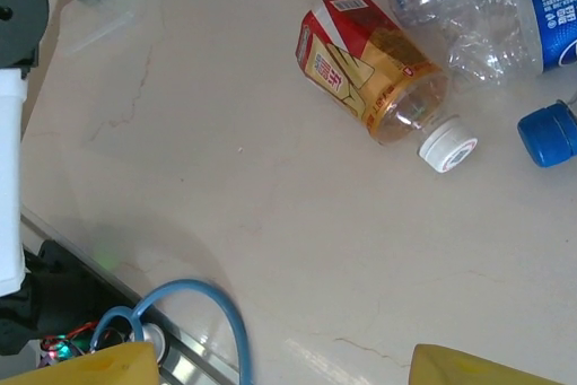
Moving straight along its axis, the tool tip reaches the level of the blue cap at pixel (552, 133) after fifteen centimetres.
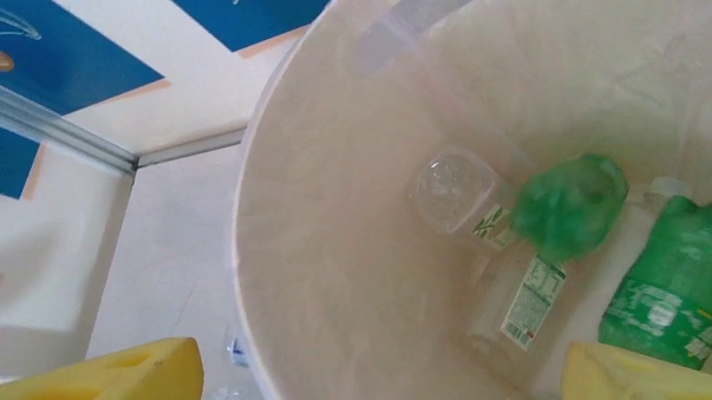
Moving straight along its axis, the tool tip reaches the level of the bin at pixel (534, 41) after twenty-three centimetres.
